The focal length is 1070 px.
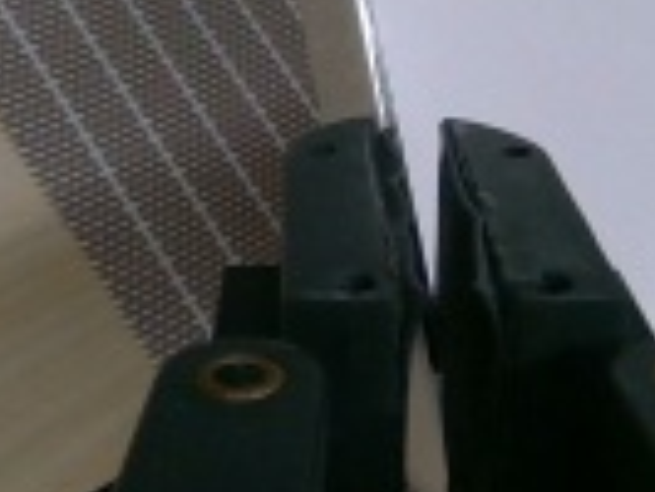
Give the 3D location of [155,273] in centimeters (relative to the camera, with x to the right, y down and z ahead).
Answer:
(-3.0, 0.4, 18.4)

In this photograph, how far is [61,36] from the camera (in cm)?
19.3

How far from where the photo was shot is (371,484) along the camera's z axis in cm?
7.8

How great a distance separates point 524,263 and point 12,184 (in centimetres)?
11.8

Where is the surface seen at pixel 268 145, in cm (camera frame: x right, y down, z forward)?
(-1.2, -2.0, 21.0)

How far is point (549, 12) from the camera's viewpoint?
0.545 ft

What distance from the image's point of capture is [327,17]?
0.375 feet

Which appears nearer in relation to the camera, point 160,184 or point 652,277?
point 652,277

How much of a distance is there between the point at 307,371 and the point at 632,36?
12.4 cm

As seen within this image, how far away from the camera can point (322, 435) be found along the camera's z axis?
0.213ft

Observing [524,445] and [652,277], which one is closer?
[524,445]

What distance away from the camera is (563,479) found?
7.8 centimetres

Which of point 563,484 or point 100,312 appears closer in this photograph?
point 563,484

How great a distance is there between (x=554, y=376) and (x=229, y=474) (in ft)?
0.085

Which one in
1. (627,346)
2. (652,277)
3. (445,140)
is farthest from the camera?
(652,277)

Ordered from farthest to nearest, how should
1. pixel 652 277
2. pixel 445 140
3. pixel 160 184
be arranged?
1. pixel 160 184
2. pixel 652 277
3. pixel 445 140

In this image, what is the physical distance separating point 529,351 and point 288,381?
0.057 feet

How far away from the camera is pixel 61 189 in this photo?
0.181 metres

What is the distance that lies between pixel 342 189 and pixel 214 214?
10.7 centimetres

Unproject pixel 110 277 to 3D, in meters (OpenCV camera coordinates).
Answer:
(-0.036, 0.005, 0.179)

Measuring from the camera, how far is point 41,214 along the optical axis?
0.177 metres

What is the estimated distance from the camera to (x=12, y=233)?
0.173 m
